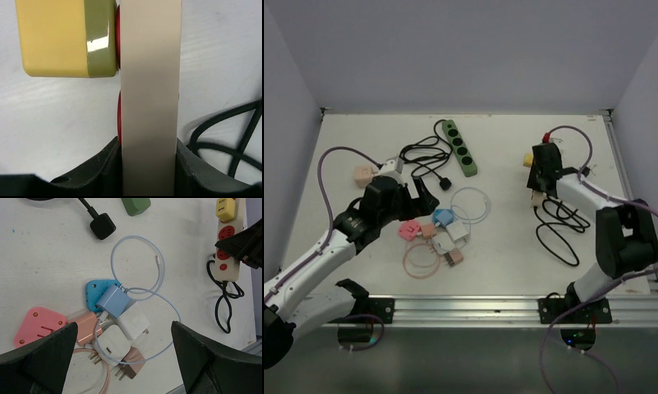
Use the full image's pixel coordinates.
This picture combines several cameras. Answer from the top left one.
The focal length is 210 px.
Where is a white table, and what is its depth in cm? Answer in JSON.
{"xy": [38, 123], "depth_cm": 20.6}
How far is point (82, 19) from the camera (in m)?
0.088
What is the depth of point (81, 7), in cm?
8.7
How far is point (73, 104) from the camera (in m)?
0.202
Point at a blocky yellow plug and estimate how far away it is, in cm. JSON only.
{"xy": [65, 31], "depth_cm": 8.8}
